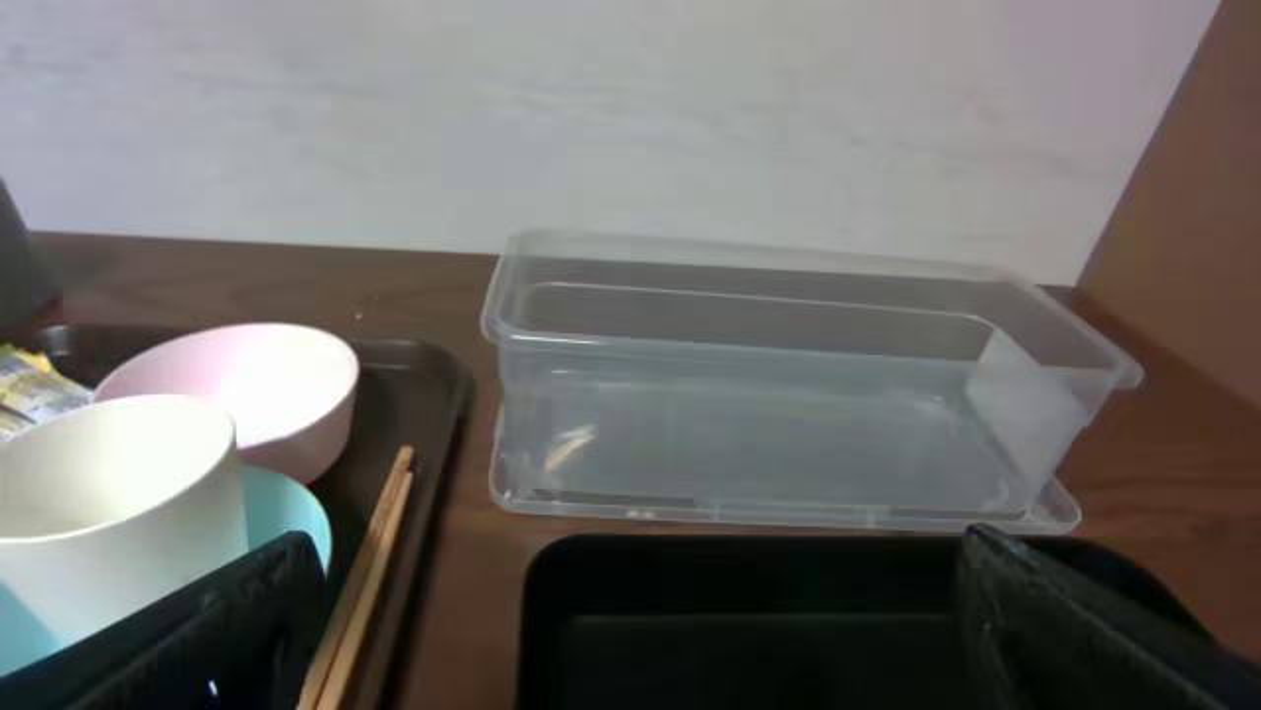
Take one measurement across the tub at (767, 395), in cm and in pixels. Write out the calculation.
Actual size ≈ 28.5 cm
Edge pixels: (501, 369), (1099, 405)
Apparent size = sqrt((1099 - 501)^2 + (405 - 369)^2) = 599 px
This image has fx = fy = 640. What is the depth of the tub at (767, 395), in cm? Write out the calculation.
Depth = focal length * actual size / apparent size = 640 * 28.5 / 599 = 30.5 cm
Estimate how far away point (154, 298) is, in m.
0.485
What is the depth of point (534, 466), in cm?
33.4
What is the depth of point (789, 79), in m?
0.526
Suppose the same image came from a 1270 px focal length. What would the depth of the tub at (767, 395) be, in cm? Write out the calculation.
Depth = focal length * actual size / apparent size = 1270 * 28.5 / 599 = 60.4 cm
